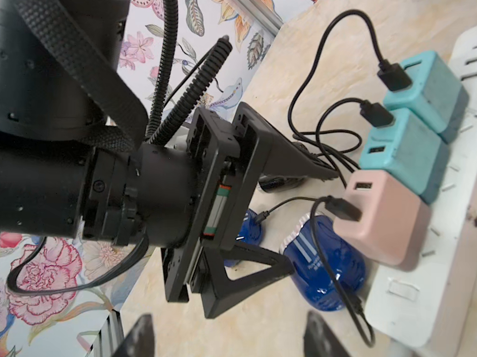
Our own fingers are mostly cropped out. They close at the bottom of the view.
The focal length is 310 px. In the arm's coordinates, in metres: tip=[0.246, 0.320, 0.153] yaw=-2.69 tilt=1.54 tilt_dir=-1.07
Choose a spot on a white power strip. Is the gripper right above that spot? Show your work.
White power strip: pixel (419, 301)
Going straight down, the gripper lands: below the image
Offset right in the image ≈ 0.023 m
Offset up in the image ≈ 0.054 m
Image right, in the arm's axes = (cos(yaw), sin(yaw)) = (cos(-2.69), sin(-2.69)) = (-0.900, -0.436)
Image up, in the arm's axes = (-sin(yaw), cos(yaw)) = (0.436, -0.900)
Move = offset right × image right + offset up × image up = 0.023 × (-0.900, -0.436) + 0.054 × (0.436, -0.900) = (0.003, -0.059) m
Goal = tip + move = (0.246, 0.320) + (0.003, -0.059) = (0.249, 0.261) m
Distance to move = √(0.003² + (-0.059)²) = 0.059 m
Lined up (within 0.02 m)? 0.059 ≥ 0.02, so no
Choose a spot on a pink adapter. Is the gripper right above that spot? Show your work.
Pink adapter: pixel (388, 234)
Going straight down, the gripper lands: below the image
Offset right in the image ≈ 0.035 m
Offset up in the image ≈ 0.072 m
Image right, in the arm's axes = (cos(yaw), sin(yaw)) = (cos(-2.69), sin(-2.69)) = (-0.900, -0.436)
Image up, in the arm's axes = (-sin(yaw), cos(yaw)) = (0.436, -0.900)
Move = offset right × image right + offset up × image up = 0.035 × (-0.900, -0.436) + 0.072 × (0.436, -0.900) = (0.000, -0.080) m
Goal = tip + move = (0.246, 0.320) + (0.000, -0.080) = (0.246, 0.240) m
Distance to move = √(0.000² + (-0.080)²) = 0.080 m
Lined up (within 0.02 m)? 0.080 ≥ 0.02, so no
